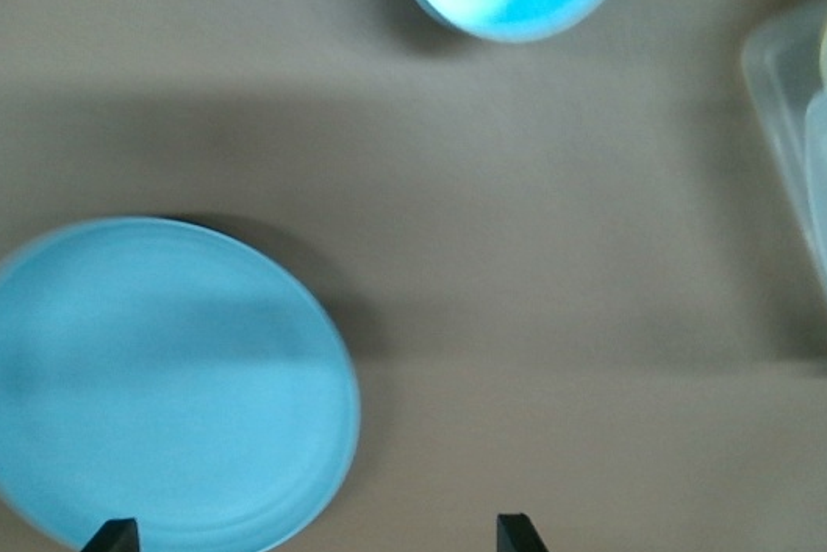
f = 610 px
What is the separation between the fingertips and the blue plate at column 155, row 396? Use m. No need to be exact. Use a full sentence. The gap between the jaw tips and the blue plate is about 0.19 m.
